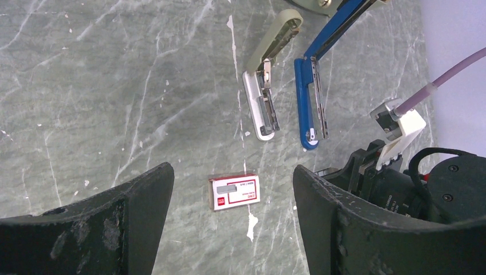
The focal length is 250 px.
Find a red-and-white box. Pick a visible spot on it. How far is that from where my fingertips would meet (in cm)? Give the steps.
Where the fingertips would meet: pixel (232, 168), depth ≈ 14.9 cm
Red-and-white box: pixel (235, 189), depth ≈ 32.3 cm
Ahead = object depth − fingertip depth = 32.3 − 14.9 = 17.4 cm
Right of the fingertips ≈ -0.3 cm
Down from the fingertips ≈ 4.8 cm
Straight-line distance = √(ahead² + right² + down²) = √(17.4² + (-0.3)² + 4.8²) = 18.1 cm
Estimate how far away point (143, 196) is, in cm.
10.4
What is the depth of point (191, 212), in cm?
30.8
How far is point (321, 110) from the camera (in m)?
0.397
